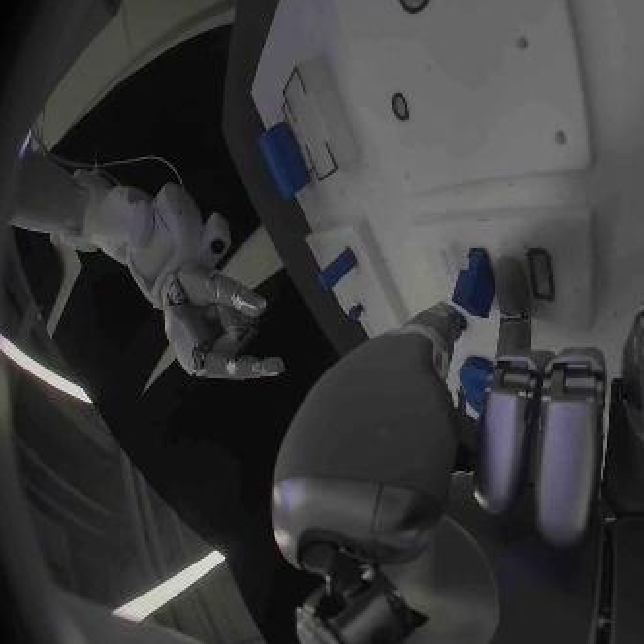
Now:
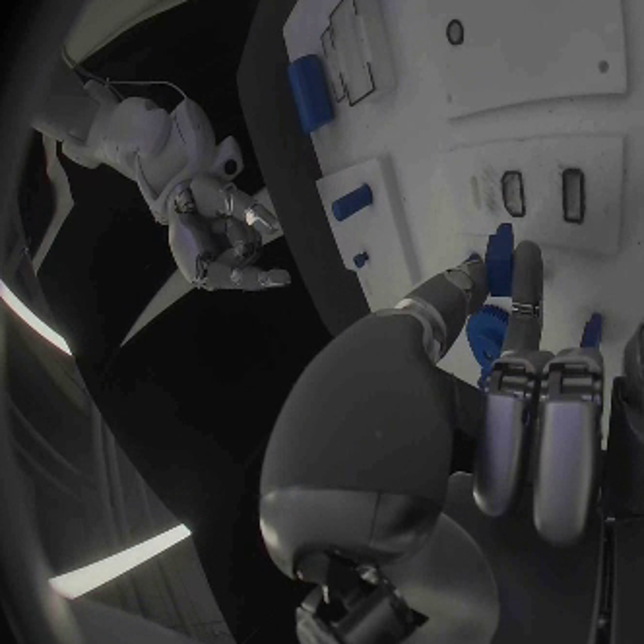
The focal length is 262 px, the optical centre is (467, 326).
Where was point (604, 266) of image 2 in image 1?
[581, 332]
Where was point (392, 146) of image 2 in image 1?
[367, 212]
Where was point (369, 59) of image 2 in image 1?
[326, 137]
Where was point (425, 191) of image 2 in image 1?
[404, 254]
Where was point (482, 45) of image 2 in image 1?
[428, 121]
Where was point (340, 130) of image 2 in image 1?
[319, 193]
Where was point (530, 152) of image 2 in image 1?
[493, 230]
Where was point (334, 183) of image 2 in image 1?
[322, 241]
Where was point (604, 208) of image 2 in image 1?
[573, 287]
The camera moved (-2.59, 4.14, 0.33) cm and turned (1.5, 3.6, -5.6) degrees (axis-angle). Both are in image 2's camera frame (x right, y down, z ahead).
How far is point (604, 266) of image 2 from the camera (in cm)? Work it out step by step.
Match in image 1: (581, 332)
Lens distortion: too large to triangulate
Depth ≈ 14.3 cm
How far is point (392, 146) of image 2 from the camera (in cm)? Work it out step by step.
Match in image 1: (367, 212)
Lens distortion: too large to triangulate
Depth ≈ 19.6 cm
